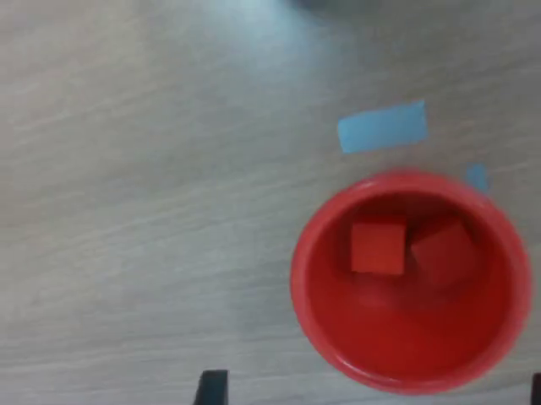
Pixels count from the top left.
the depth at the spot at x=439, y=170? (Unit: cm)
~27 centimetres

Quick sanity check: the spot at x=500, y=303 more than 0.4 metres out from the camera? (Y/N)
N

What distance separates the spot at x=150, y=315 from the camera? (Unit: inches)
~13 inches

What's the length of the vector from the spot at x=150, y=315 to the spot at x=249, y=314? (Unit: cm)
~7 centimetres

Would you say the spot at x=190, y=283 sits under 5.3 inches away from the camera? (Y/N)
N

